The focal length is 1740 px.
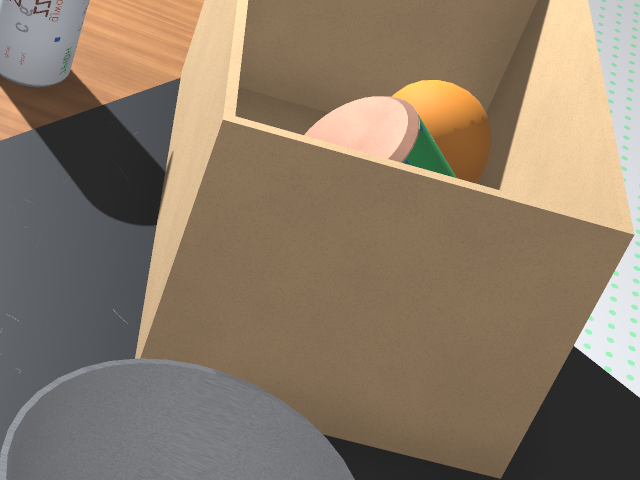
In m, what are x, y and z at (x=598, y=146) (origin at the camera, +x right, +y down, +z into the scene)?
(0.141, -0.047, 0.879)

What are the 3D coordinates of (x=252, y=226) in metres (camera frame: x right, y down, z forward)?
(-0.032, -0.006, 0.812)

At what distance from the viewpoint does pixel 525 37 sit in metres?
1.07

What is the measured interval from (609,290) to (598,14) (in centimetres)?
81.9

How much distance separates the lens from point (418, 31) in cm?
108.6

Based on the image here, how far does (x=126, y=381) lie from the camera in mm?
799

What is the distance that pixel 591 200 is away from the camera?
0.87 m

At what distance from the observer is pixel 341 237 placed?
81.5 centimetres

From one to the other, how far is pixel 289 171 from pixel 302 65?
12.61 inches

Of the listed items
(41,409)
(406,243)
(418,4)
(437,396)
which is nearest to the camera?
(41,409)

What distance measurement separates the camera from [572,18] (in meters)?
0.98

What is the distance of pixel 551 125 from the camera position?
970 mm

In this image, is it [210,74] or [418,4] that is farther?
[418,4]

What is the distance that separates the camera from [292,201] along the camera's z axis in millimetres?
803

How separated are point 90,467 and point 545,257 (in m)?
0.23

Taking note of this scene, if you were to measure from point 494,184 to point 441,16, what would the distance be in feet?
0.37

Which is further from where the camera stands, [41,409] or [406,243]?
[406,243]

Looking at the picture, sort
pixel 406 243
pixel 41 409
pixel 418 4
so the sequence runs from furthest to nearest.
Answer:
pixel 418 4 → pixel 406 243 → pixel 41 409

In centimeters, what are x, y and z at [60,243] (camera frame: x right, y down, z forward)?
(-14.1, 0.2, 94.4)

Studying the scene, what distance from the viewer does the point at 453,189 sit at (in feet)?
2.61

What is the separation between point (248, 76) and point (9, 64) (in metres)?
0.16

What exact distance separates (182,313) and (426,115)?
0.18 m

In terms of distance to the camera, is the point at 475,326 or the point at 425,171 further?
the point at 475,326
